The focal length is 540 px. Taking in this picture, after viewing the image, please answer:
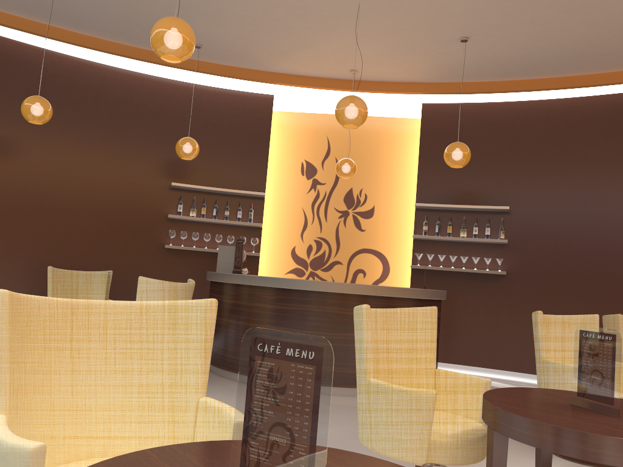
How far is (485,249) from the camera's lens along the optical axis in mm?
7448

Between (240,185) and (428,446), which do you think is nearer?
(428,446)

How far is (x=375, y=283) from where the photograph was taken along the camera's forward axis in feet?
27.8

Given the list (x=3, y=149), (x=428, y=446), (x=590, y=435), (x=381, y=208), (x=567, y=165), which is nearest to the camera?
(x=590, y=435)

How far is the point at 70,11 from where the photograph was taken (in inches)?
249

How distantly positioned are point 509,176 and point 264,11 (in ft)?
12.9

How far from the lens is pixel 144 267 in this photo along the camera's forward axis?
7494 mm

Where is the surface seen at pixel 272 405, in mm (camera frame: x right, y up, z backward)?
(-74, -331, -1035)

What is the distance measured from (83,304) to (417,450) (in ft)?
4.94

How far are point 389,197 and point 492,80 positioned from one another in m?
2.30

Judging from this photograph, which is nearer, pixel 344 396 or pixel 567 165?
pixel 344 396

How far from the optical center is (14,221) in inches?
266

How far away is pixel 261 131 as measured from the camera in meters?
8.01

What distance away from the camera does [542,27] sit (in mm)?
5808

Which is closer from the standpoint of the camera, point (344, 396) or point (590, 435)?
point (590, 435)

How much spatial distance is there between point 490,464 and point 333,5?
16.1 feet

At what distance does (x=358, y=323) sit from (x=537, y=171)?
18.5 feet

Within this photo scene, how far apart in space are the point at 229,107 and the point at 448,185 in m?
3.39

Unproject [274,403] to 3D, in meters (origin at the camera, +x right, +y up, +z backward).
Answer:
(-0.07, -0.33, -1.03)

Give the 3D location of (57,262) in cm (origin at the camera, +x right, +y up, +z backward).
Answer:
(-330, -38, -701)

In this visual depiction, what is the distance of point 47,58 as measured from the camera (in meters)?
7.01

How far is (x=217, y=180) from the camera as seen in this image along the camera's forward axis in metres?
7.86

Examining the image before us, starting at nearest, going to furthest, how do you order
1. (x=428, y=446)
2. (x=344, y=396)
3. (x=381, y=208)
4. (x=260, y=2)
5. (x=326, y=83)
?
(x=428, y=446), (x=344, y=396), (x=260, y=2), (x=326, y=83), (x=381, y=208)
